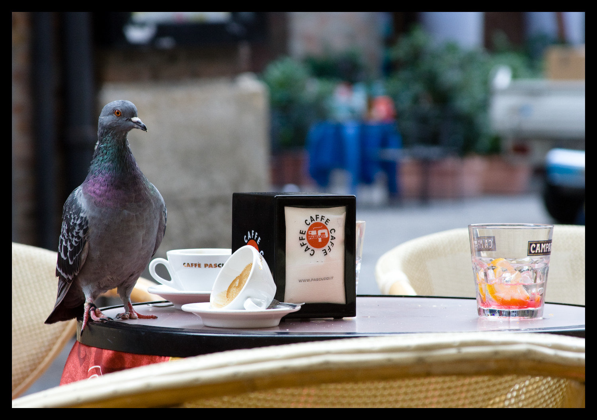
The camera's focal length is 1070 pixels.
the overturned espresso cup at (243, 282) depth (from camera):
1103 millimetres
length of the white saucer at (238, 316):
114 millimetres
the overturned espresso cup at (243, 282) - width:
70 millimetres
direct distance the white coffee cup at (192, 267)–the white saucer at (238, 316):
191 millimetres
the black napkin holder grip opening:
107 millimetres
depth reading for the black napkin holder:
1120 millimetres
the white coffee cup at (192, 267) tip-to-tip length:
92 millimetres
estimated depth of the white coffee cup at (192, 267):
1232 millimetres
